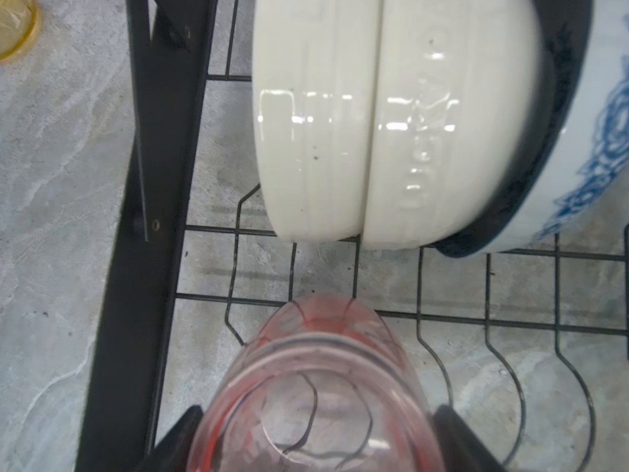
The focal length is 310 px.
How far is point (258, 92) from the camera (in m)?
0.088
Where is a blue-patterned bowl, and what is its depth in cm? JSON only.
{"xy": [600, 22], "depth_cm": 7.9}
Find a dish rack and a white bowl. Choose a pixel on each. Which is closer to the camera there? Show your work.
Dish rack: at (562, 353), depth ≈ 18.0 cm
White bowl: at (315, 34), depth ≈ 8.5 cm
Depths: 8.5 < 18.0
Closer to the camera: white bowl
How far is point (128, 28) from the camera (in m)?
0.121
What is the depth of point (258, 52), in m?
0.086
